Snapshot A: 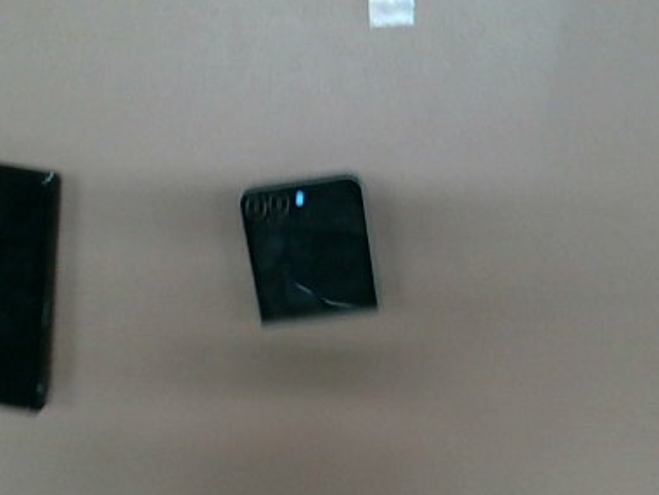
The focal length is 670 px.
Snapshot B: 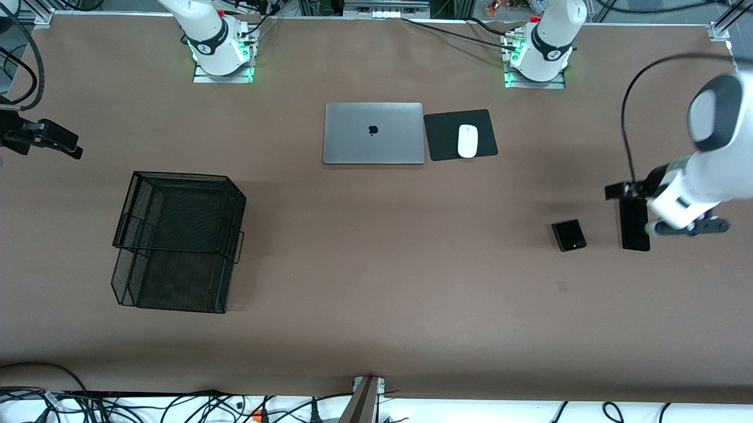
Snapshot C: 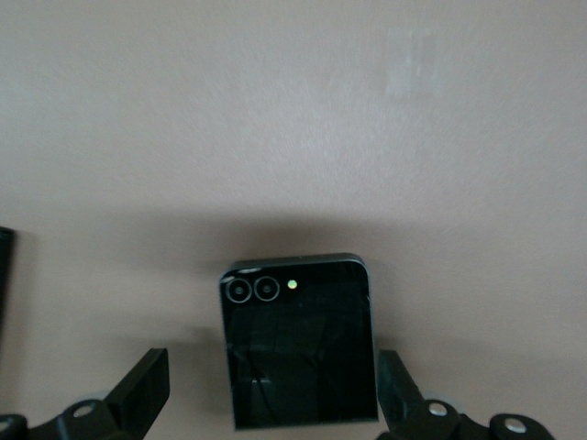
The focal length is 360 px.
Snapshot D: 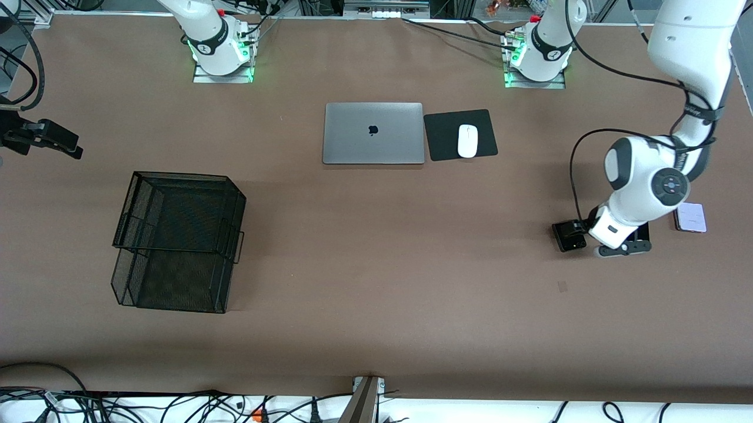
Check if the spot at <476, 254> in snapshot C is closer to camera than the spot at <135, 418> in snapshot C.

no

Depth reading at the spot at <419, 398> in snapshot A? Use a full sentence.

Along the camera's viewing axis, the spot at <419, 398> in snapshot A is 42.7cm out.

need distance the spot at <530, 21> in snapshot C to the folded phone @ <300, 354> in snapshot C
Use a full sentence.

A string stretched from the spot at <530, 21> in snapshot C to the folded phone @ <300, 354> in snapshot C would measure 18.5cm.

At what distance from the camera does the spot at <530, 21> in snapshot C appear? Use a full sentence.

The range from the camera to the spot at <530, 21> in snapshot C is 16.2cm.

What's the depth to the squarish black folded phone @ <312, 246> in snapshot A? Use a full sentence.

The z-distance from the camera to the squarish black folded phone @ <312, 246> in snapshot A is 39.6cm.

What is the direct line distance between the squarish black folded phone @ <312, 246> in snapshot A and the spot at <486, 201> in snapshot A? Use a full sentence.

The estimated distance from the spot at <486, 201> in snapshot A to the squarish black folded phone @ <312, 246> in snapshot A is 10.5cm.

